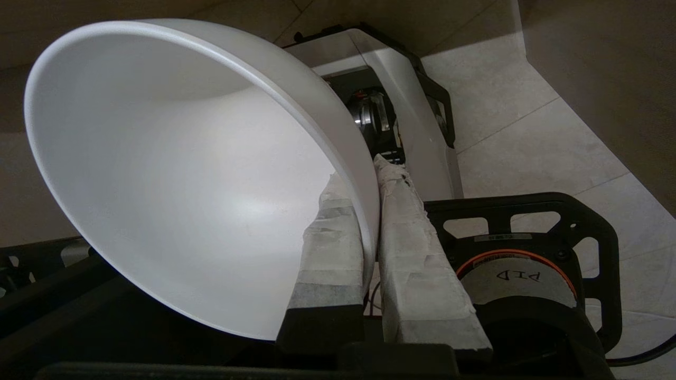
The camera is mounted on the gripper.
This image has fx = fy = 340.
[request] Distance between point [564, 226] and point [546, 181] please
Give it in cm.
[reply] 105.2
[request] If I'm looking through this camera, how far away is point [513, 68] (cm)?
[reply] 93.7
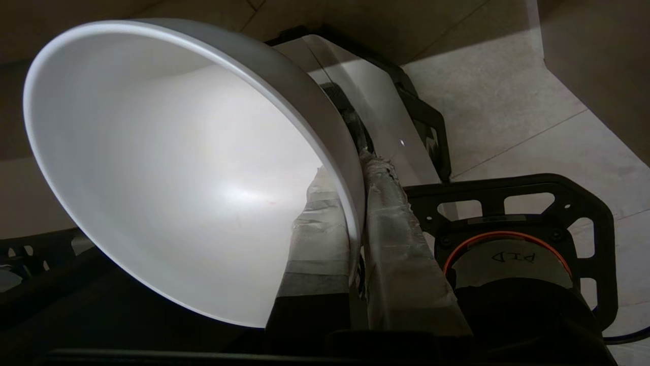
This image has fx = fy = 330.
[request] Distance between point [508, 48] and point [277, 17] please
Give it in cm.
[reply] 50.4
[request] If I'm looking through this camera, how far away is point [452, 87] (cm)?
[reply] 76.5
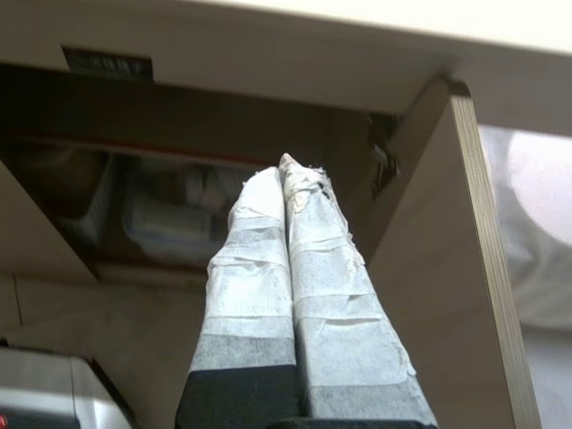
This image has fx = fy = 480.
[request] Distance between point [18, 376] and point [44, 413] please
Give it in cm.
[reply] 8.5
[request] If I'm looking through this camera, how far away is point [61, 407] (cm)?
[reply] 80.8
